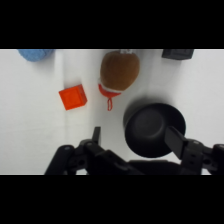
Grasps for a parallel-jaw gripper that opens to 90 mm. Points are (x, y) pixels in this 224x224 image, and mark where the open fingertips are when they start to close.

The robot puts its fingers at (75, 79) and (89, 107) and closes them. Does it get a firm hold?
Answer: Yes

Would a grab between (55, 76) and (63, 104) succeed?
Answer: No

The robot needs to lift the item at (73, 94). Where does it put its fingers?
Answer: [[70, 81], [81, 109]]

